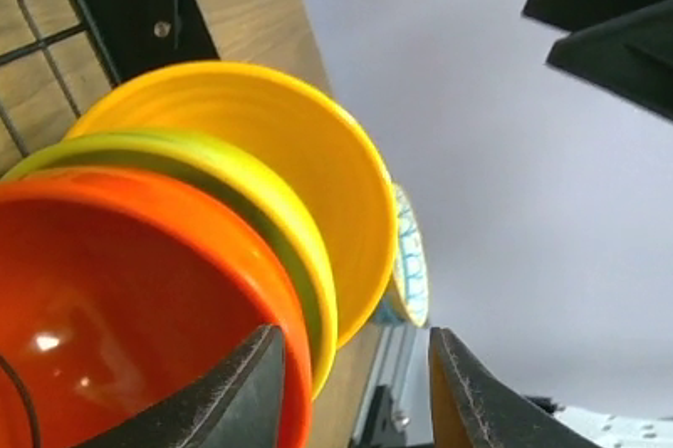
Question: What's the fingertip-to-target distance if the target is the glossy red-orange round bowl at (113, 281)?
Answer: 8.6 cm

